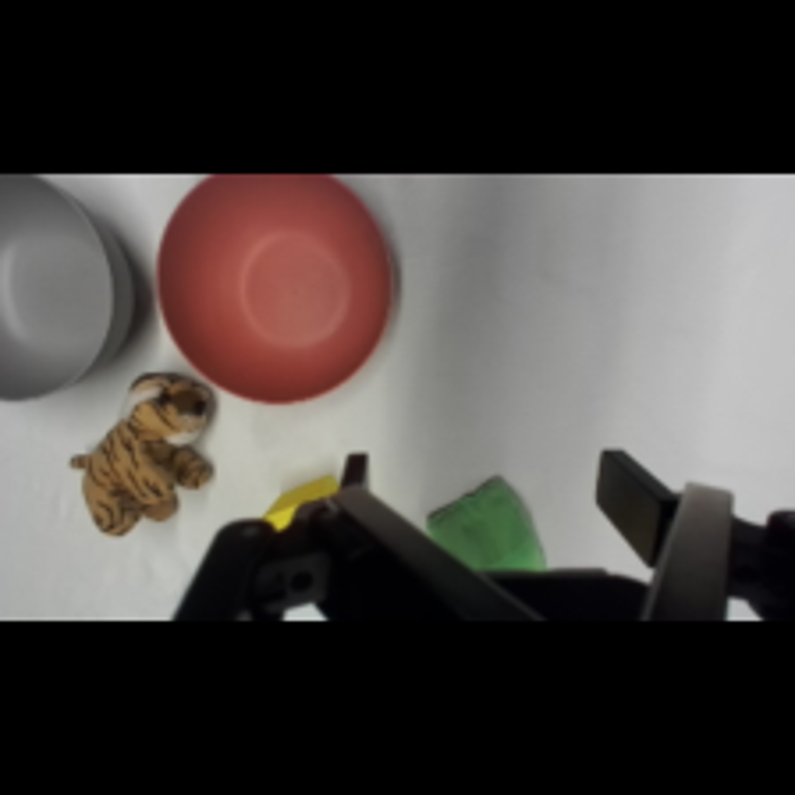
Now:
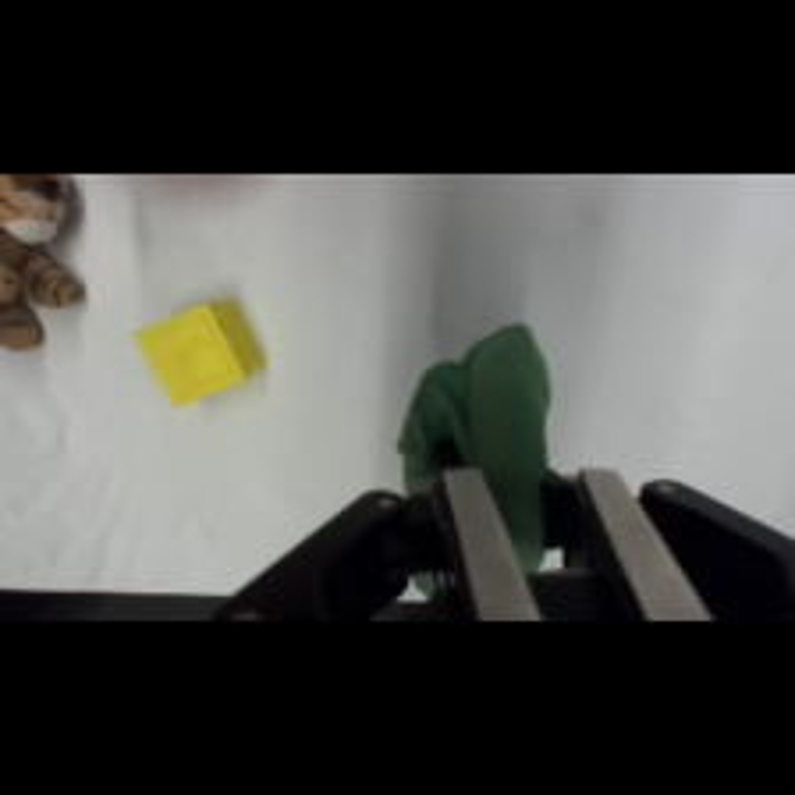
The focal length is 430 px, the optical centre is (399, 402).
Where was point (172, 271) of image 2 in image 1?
[282, 453]
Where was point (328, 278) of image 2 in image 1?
[408, 454]
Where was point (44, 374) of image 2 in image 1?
[176, 536]
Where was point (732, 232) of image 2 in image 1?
[758, 404]
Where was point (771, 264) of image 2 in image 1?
out of view
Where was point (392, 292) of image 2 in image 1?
[461, 463]
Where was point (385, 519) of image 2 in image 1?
on the gripper
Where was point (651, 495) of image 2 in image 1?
on the gripper
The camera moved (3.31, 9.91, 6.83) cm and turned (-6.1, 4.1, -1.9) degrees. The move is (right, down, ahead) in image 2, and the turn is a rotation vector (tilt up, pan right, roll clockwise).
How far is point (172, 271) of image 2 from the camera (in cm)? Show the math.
Match in image 1: (282, 453)
Lens distortion: small
Corrected for the turn = (282, 453) rotated by (6.1, -4.1, 1.9) degrees = (248, 403)
Shift in y = 403 - 271 = 132 px
Pixels from centre = 403 - 402 = 1 px
Depth = (focal length * move down - pixels from centre * move ahead) / shift = (430 * 9.91 - 1 * 6.83) / 132 = (4261.3 - 6.83) / 132 = 4254.47 / 132 = 32.2 cm
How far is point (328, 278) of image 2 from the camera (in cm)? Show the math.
Match in image 1: (408, 454)
Lens distortion: small
Corrected for the turn = (408, 454) rotated by (6.1, -4.1, 1.9) degrees = (376, 408)
Shift in y = 408 - 278 = 130 px
Pixels from centre = 408 - 402 = 6 px
Depth = (focal length * move down - pixels from centre * move ahead) / shift = (430 * 9.91 - 6 * 6.83) / 130 = (4261.3 - 40.98) / 130 = 4220.32 / 130 = 32.5 cm
